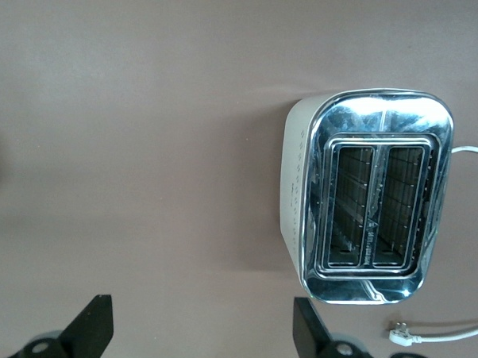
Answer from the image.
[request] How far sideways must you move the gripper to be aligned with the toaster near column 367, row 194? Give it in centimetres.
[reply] right by 16.6
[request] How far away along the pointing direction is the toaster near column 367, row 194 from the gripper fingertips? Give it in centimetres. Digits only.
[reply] 17.3
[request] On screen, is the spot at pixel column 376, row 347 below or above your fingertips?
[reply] below
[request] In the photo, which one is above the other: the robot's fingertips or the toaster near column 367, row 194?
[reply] the toaster near column 367, row 194
